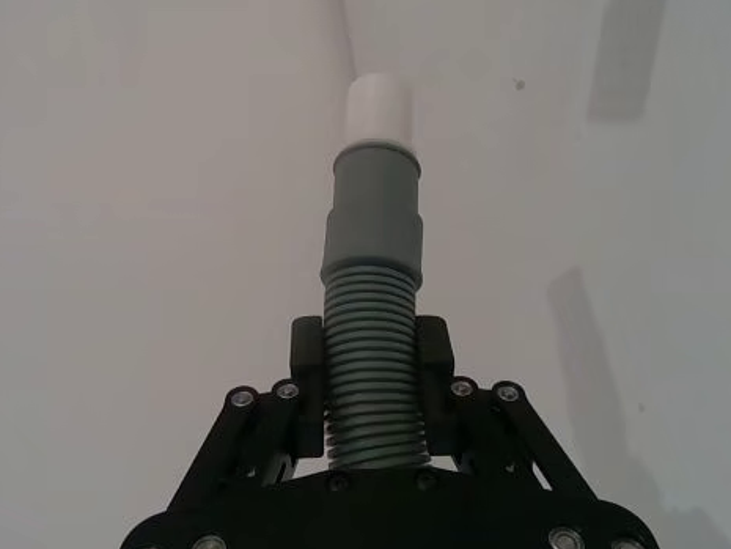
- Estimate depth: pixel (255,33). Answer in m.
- Pixel (255,33) lies at roughly 0.460 meters from the camera.
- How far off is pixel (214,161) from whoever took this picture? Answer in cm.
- Pixel (214,161) has a depth from the camera of 44.2 centimeters.
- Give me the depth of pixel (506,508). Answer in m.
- Pixel (506,508) is at a depth of 0.106 meters.
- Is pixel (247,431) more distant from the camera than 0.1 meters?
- yes
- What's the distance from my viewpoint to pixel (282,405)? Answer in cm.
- Pixel (282,405) sits 14.2 centimeters from the camera.
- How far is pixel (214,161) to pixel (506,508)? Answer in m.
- As the crow flies, pixel (214,161) to pixel (506,508) is 0.381 meters.
